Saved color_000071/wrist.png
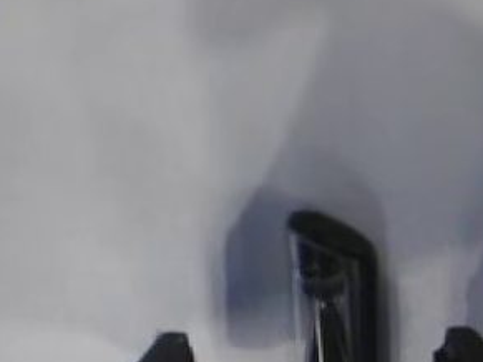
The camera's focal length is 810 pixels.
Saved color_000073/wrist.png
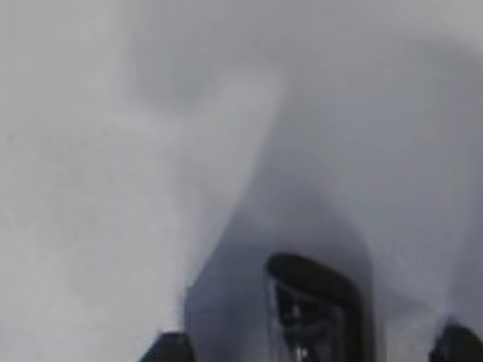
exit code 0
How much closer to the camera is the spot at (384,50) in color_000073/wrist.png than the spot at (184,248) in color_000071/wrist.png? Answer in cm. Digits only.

3

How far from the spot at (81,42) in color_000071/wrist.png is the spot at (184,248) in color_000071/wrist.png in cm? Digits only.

3

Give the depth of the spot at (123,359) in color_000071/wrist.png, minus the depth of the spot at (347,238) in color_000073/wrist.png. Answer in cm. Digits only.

3

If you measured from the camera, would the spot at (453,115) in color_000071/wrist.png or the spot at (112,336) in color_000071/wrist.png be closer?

spot at (453,115) in color_000071/wrist.png

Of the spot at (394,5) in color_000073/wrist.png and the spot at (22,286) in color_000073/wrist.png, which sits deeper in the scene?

spot at (22,286) in color_000073/wrist.png

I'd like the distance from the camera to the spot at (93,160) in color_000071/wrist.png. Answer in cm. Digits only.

13

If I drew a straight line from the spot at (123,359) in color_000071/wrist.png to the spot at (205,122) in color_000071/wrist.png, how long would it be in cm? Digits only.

5

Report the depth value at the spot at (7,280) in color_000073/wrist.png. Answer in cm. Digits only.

13

